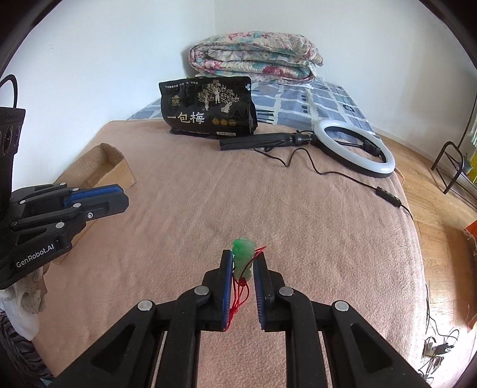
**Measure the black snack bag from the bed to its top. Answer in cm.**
14.8 cm

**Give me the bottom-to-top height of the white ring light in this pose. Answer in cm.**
3.3 cm

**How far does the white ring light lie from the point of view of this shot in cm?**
32.9 cm

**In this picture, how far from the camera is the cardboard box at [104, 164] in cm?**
37.1 cm

